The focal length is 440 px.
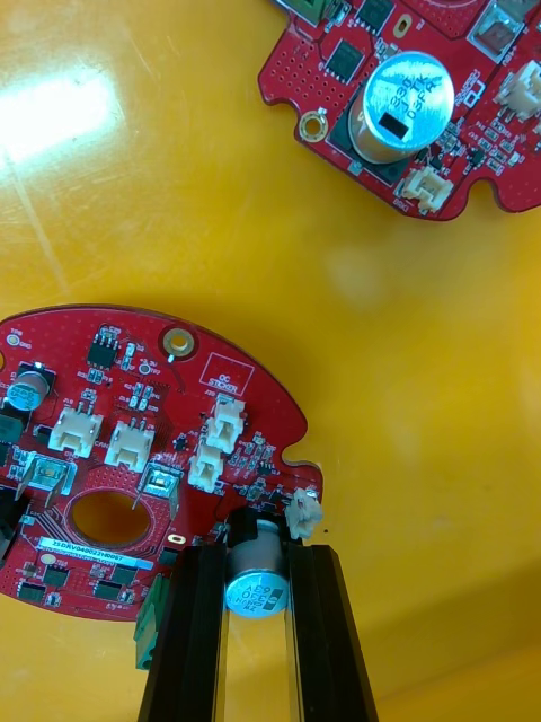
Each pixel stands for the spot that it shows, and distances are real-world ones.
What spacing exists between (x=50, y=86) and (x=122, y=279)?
41 mm

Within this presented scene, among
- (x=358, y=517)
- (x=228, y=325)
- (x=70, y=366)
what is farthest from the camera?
(x=358, y=517)

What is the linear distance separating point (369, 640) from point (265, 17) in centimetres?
18.9

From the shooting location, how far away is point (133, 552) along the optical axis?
10.8 cm

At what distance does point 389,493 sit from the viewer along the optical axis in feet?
0.45

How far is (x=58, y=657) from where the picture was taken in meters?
0.14

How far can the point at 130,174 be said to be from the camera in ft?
0.32

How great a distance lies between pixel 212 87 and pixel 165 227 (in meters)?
0.03

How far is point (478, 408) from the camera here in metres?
0.13

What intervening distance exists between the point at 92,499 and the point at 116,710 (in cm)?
9.8

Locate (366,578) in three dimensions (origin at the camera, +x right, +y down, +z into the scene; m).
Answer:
(0.036, 0.076, 0.147)

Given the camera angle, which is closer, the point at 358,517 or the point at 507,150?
the point at 507,150

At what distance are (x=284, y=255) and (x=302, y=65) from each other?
0.04 metres

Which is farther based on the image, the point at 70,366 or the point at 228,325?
the point at 228,325

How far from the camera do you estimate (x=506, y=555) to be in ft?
0.50

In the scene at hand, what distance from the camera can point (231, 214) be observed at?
102 mm

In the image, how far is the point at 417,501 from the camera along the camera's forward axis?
13.8cm

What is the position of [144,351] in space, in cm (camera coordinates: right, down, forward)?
(-2.3, 0.0, 8.8)

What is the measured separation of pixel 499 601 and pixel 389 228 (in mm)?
143

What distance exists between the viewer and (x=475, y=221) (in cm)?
11.1

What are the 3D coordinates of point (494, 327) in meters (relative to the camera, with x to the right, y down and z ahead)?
(0.065, -0.006, 0.121)

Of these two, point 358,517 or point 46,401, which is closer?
point 46,401

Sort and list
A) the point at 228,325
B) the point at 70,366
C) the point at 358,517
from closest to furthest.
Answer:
the point at 70,366 < the point at 228,325 < the point at 358,517
